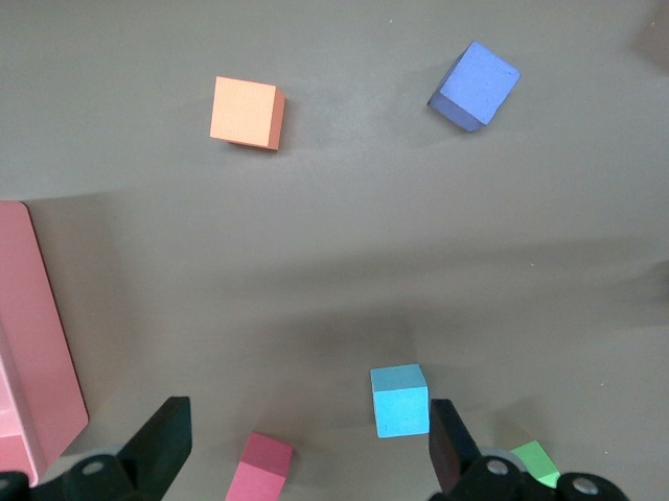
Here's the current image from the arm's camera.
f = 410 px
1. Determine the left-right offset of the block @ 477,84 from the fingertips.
The side-to-side move that centers the gripper on the block @ 477,84 is 14.8 cm right.
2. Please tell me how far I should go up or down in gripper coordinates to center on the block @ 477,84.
The TCP, moving up or down in the tool frame to center on the block @ 477,84, needs to go 21.0 cm up.
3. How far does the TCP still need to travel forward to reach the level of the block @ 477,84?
The remaining forward travel before the fingers are even with the block @ 477,84 is 25.3 cm.
